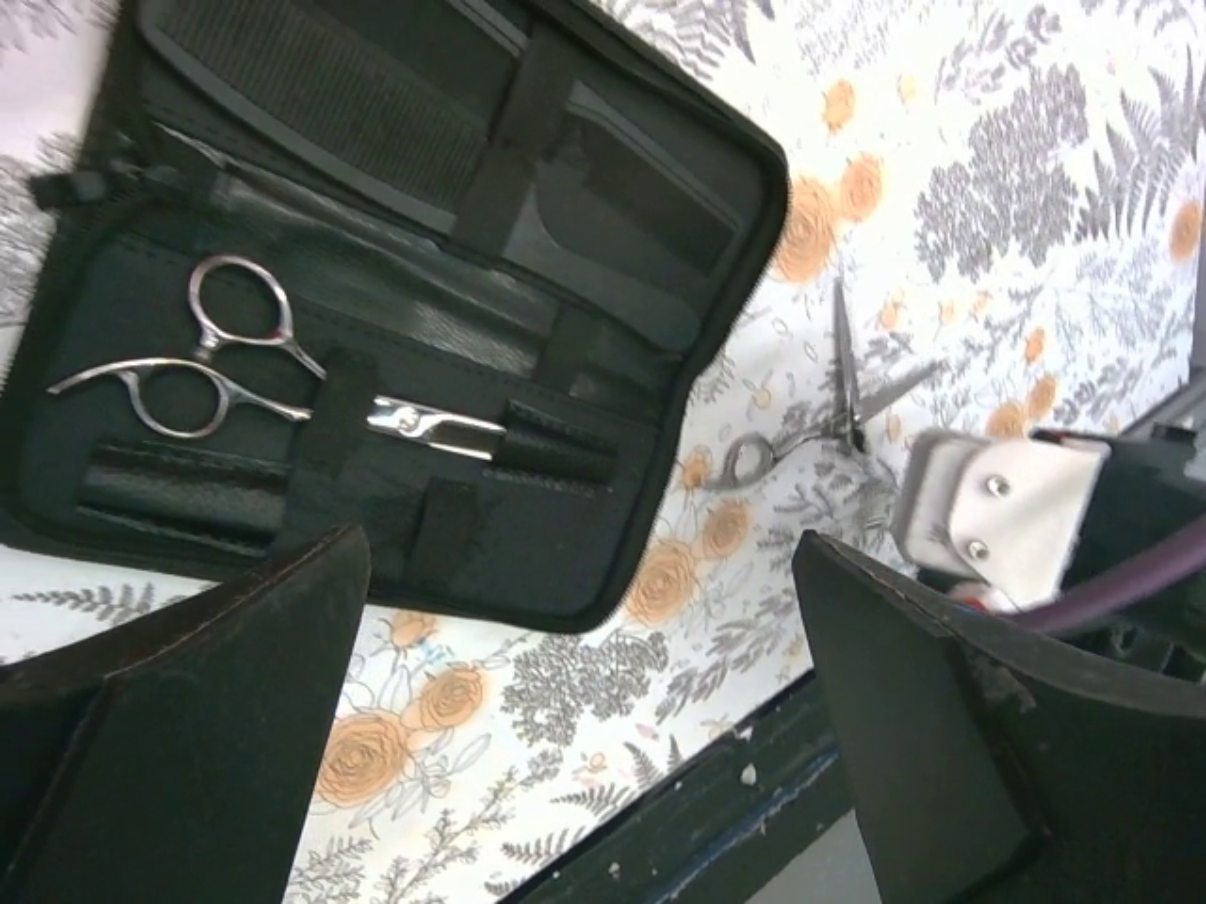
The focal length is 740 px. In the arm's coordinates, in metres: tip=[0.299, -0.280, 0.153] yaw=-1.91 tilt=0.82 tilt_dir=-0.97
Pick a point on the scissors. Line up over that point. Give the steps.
Scissors: pixel (400, 419)
Where the gripper would land: (396, 440)
Gap right in the image ~ 0.002 m
Gap up in the image ~ 0.007 m
Image right, in the arm's axes = (cos(yaw), sin(yaw)) = (cos(-1.91), sin(-1.91)) = (-0.333, -0.943)
Image up, in the arm's axes = (-sin(yaw), cos(yaw)) = (0.943, -0.333)
Move = gap right * image right + gap up * image up = 0.002 * (-0.333, -0.943) + 0.007 * (0.943, -0.333) = (0.006, -0.004) m
New position = tip + move = (0.299, -0.280) + (0.006, -0.004) = (0.305, -0.284) m
Distance to move = sqrt(0.006**2 + (-0.004)**2) = 0.007 m
Lined up already (within 0.02 m)? 0.007 < 0.02, so yes
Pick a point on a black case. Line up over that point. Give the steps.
Black case: pixel (513, 225)
Where the gripper would land: (396, 440)
Gap right in the image ~ 0.042 m
Gap up in the image ~ 0.070 m
Image right, in the arm's axes = (cos(yaw), sin(yaw)) = (cos(-1.91), sin(-1.91)) = (-0.333, -0.943)
Image up, in the arm's axes = (-sin(yaw), cos(yaw)) = (0.943, -0.333)
Move = gap right * image right + gap up * image up = 0.042 * (-0.333, -0.943) + 0.070 * (0.943, -0.333) = (0.052, -0.063) m
New position = tip + move = (0.299, -0.280) + (0.052, -0.063) = (0.351, -0.343) m
Distance to move = sqrt(0.052**2 + (-0.063)**2) = 0.082 m
Lined up already (within 0.02 m)? 0.082 >= 0.02, so no
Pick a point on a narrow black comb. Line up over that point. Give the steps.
Narrow black comb: pixel (277, 64)
Where the gripper would land: (396, 440)
Gap right in the image ~ -0.029 m
Gap up in the image ~ 0.110 m
Image right, in the arm's axes = (cos(yaw), sin(yaw)) = (cos(-1.91), sin(-1.91)) = (-0.333, -0.943)
Image up, in the arm's axes = (-sin(yaw), cos(yaw)) = (0.943, -0.333)
Move = gap right * image right + gap up * image up = -0.029 * (-0.333, -0.943) + 0.110 * (0.943, -0.333) = (0.113, -0.009) m
New position = tip + move = (0.299, -0.280) + (0.113, -0.009) = (0.412, -0.289) m
Distance to move = sqrt(0.113**2 + (-0.009)**2) = 0.113 m
Lined up already (within 0.02 m)? 0.113 >= 0.02, so no
